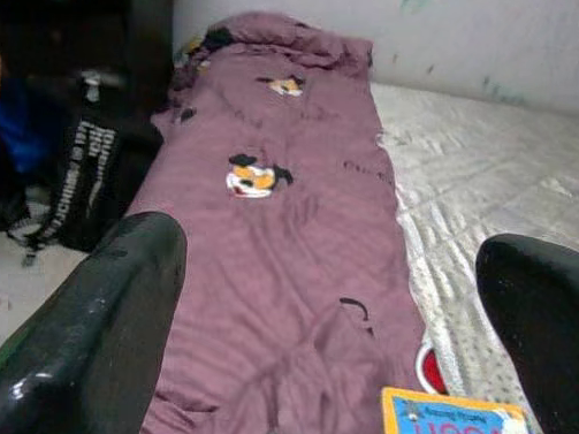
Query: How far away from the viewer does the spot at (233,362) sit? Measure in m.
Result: 0.485m
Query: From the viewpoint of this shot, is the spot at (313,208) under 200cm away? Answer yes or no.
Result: yes
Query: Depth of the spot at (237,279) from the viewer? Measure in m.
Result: 0.587m
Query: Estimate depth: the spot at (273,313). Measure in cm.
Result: 54.6cm
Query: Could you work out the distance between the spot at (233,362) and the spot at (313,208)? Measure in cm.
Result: 32.8cm
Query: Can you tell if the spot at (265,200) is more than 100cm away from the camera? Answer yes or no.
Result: no
